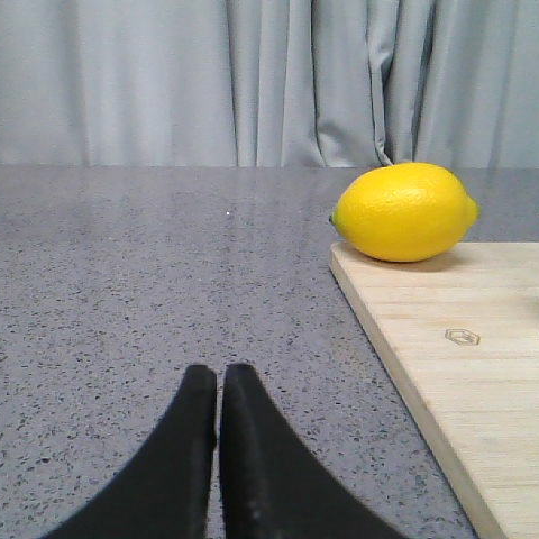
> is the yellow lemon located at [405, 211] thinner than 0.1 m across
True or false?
True
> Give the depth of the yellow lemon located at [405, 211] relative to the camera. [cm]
34.7 cm
